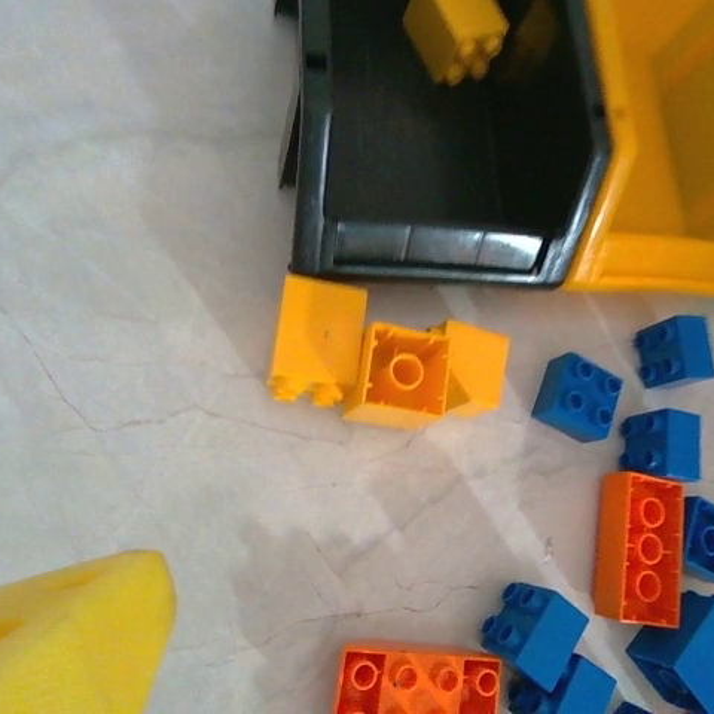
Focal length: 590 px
(1) Is the loose legos at 637,543 on the gripper's right or left side?
Solution: right
(2) Measured only along the gripper's pointing direction, how far away from the fingertips is the loose legos at 637,543? [centimeters] Round it.
Solution: 13 cm
